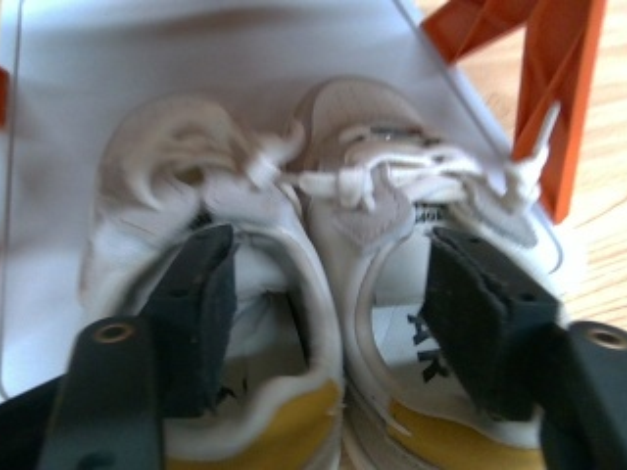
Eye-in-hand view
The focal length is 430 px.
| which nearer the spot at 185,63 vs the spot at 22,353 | spot at 22,353 |
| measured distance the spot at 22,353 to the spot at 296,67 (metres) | 0.188 |
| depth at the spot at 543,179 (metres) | 0.196 |
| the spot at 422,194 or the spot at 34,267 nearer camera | spot at 422,194 |
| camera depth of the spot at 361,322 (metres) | 0.091 |
